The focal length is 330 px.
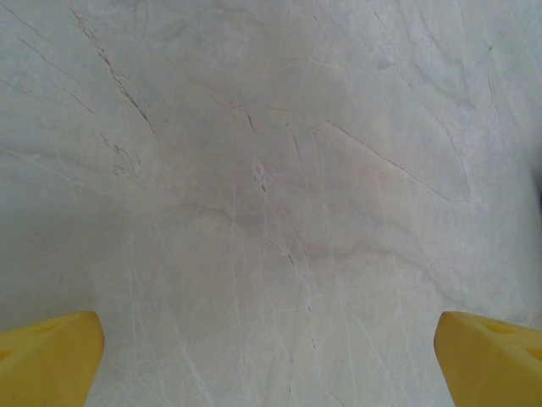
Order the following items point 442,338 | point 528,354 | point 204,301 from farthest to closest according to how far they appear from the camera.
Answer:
point 204,301 > point 442,338 > point 528,354

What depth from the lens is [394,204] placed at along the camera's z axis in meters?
0.174

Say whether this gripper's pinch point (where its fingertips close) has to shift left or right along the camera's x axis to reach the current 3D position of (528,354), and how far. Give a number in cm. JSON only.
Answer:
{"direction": "right", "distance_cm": 5.2}

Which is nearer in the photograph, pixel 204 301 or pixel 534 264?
pixel 204 301

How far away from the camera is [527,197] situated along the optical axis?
0.802 ft

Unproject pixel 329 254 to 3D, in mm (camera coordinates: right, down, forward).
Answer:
(29, 23, 152)

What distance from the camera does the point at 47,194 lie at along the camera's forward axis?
0.328 feet

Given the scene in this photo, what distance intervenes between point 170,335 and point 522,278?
0.815 feet

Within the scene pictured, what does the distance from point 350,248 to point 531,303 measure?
183 mm

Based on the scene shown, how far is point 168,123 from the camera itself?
119 millimetres

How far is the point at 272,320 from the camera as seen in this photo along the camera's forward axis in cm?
13.6

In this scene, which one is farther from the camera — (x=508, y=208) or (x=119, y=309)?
(x=508, y=208)

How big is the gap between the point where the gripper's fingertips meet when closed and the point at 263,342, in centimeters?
4.6

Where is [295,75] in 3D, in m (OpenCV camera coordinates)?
(0.013, -0.057, 0.147)

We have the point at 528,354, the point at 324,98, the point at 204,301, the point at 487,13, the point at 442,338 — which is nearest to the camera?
the point at 528,354

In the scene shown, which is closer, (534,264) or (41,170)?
(41,170)

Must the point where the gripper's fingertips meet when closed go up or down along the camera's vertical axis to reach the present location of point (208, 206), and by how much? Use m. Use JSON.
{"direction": "up", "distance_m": 0.034}

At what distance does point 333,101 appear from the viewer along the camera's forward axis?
157 mm

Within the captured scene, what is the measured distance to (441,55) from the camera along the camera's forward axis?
200mm

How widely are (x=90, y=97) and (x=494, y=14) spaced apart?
27.1 centimetres

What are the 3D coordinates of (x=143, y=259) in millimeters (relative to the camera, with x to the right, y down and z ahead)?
(-42, 19, 113)

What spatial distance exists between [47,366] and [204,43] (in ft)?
0.373

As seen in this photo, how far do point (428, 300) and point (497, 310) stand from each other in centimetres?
7.4

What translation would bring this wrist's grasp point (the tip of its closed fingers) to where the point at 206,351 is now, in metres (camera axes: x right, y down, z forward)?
(-0.023, 0.019, 0.029)

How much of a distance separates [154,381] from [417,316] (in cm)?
13.8

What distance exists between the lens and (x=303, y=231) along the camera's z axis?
5.72 inches

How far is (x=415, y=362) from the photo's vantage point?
0.177m
